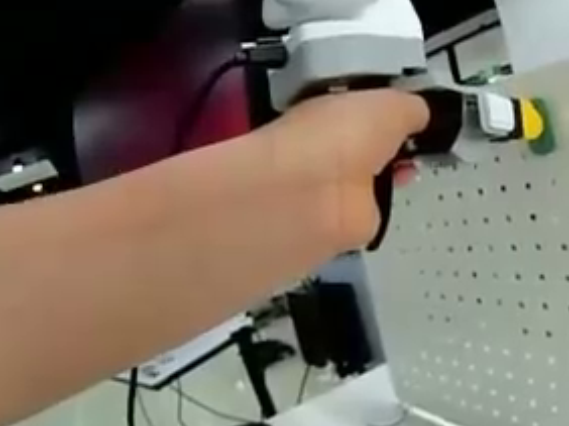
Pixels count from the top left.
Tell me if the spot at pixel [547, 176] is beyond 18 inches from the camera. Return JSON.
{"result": false}
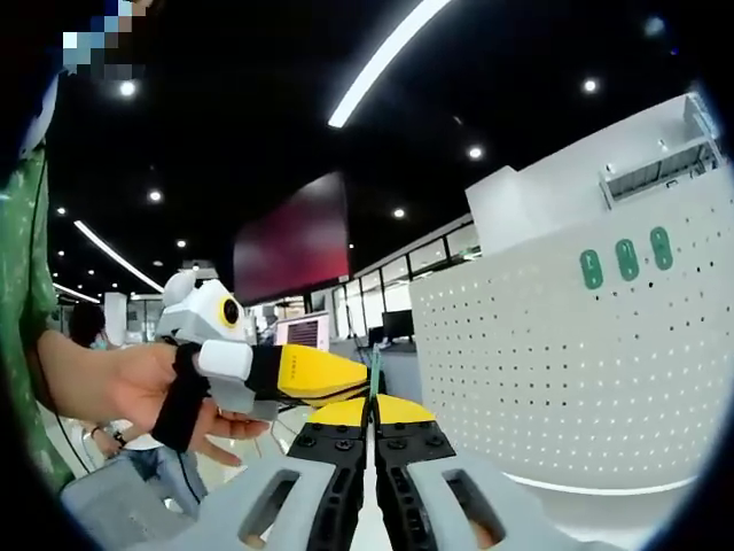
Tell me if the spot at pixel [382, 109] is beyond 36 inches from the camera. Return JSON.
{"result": true}
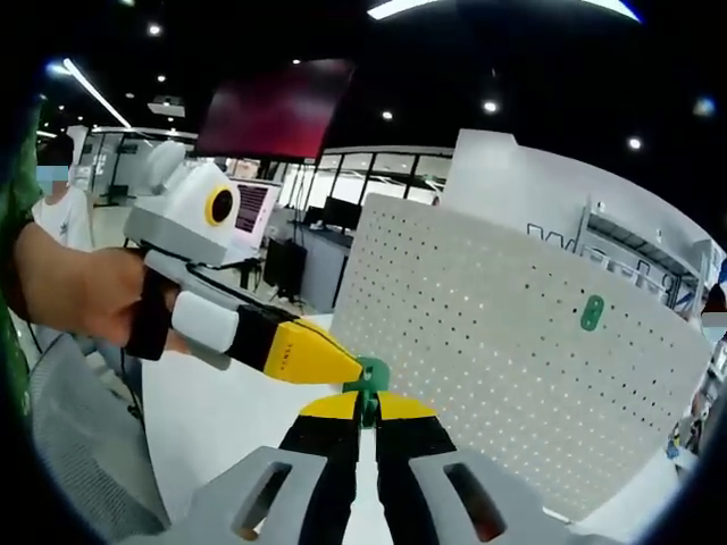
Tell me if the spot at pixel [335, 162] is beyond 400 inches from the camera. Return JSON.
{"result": false}
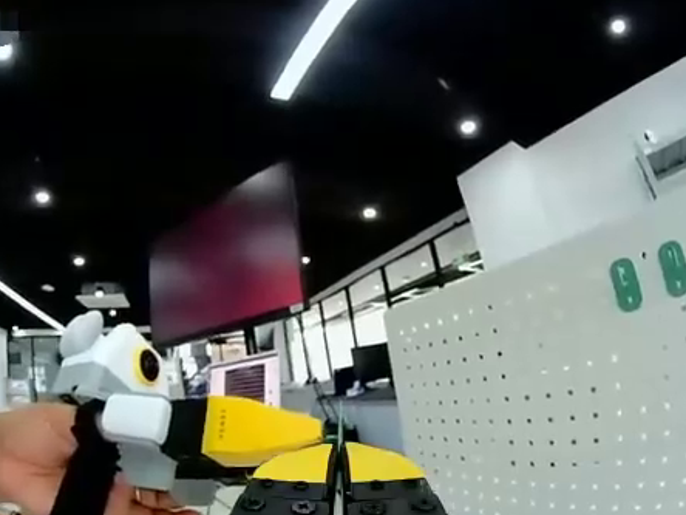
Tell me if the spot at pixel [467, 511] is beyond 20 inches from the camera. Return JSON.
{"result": false}
